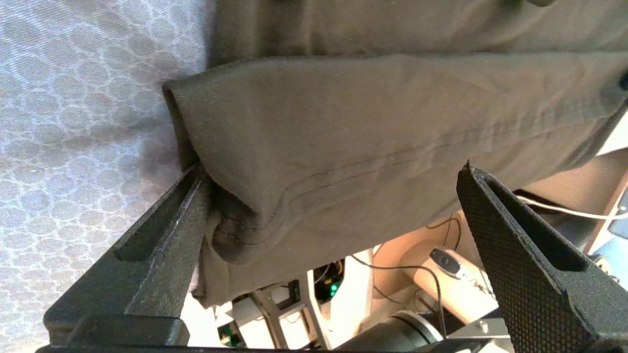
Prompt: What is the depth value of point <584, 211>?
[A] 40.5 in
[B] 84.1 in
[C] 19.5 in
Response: [A] 40.5 in

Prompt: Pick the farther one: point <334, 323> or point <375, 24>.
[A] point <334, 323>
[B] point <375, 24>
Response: [A] point <334, 323>

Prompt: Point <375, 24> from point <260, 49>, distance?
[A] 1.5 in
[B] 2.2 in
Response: [B] 2.2 in

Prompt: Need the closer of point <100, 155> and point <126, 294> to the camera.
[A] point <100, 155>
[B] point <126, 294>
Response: [B] point <126, 294>

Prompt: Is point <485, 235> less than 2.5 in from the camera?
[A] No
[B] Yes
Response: [A] No

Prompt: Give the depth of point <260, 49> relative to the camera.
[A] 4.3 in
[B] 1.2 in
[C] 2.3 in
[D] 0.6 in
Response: [A] 4.3 in

